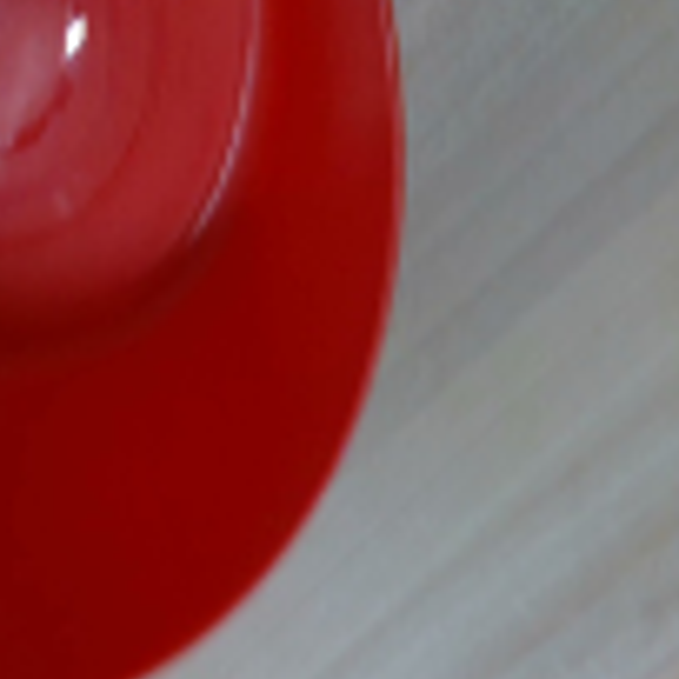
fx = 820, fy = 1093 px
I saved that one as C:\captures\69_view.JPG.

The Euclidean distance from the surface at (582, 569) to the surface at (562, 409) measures 4.1 cm.
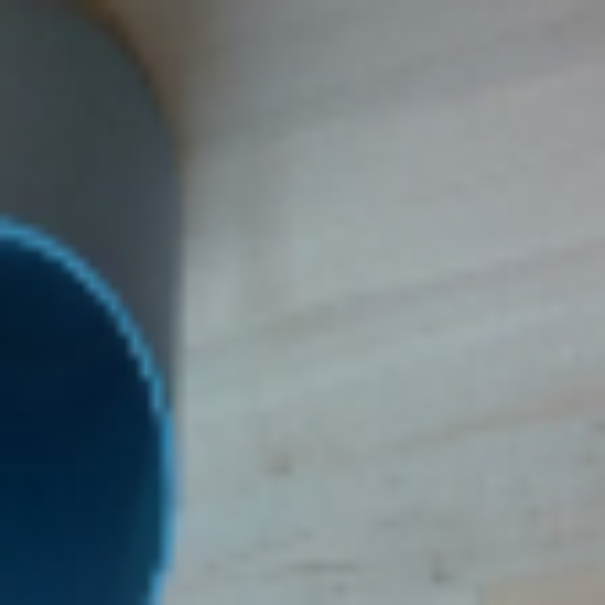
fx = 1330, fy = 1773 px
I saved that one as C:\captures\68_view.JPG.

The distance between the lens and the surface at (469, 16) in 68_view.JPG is 33.0 cm.
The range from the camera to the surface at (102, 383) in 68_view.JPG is 33.2 cm.
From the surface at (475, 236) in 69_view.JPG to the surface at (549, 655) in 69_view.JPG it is 10.1 cm.
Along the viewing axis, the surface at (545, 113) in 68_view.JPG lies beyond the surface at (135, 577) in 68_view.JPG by 8.7 cm.
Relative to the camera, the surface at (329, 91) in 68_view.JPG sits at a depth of 33.2 cm.
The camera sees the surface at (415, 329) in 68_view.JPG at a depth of 35.4 cm.
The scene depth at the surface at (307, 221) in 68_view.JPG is 34.2 cm.
